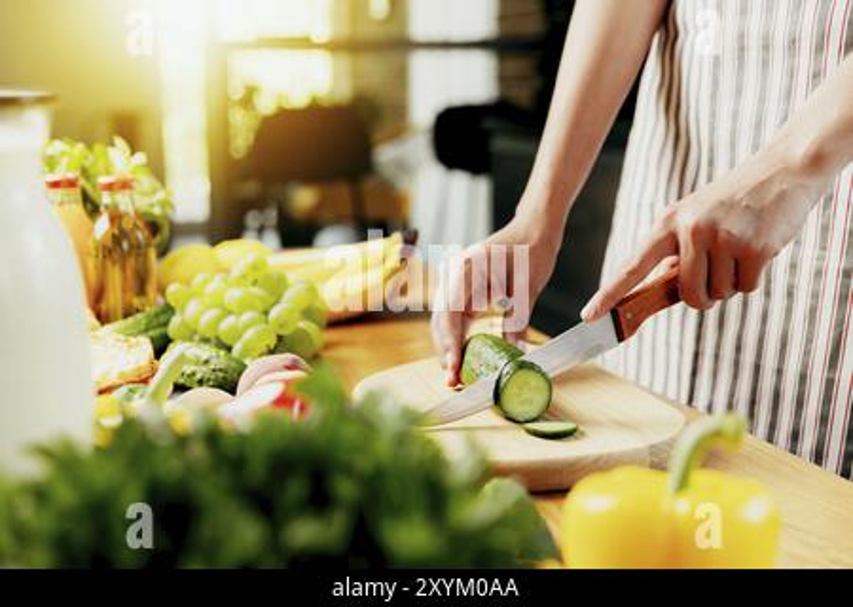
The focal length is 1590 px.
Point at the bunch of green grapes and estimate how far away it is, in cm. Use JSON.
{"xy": [249, 312], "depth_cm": 153.7}
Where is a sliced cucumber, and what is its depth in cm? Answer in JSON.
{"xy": [512, 376], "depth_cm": 126.6}
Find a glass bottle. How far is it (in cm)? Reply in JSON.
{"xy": [122, 255], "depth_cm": 161.7}
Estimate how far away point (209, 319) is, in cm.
153.3
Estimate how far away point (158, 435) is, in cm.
87.2
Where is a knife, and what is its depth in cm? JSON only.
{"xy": [571, 346], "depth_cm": 132.9}
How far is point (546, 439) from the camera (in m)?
1.264
